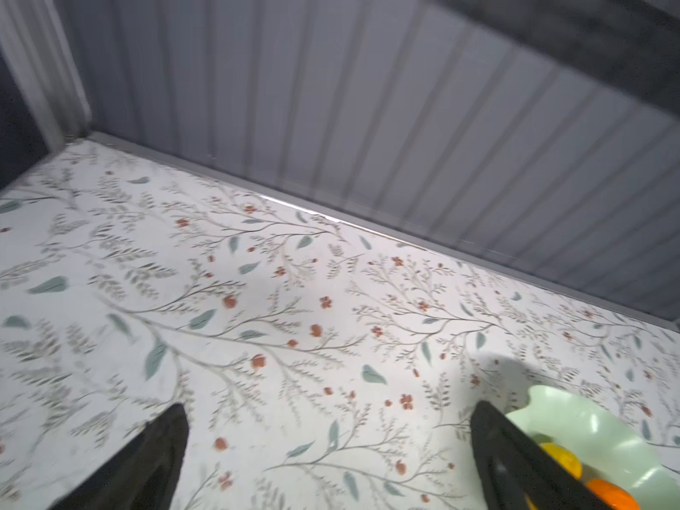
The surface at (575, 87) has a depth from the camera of 34.6 centimeters.
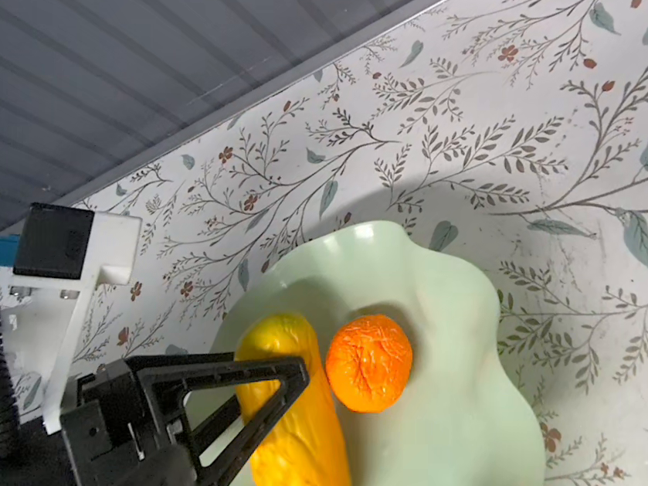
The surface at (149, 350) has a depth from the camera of 51.4 centimeters.
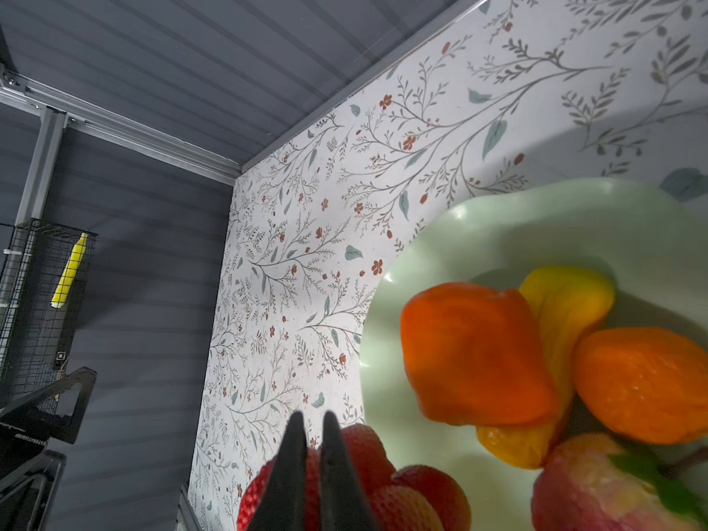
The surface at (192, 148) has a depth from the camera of 67.9 centimeters.
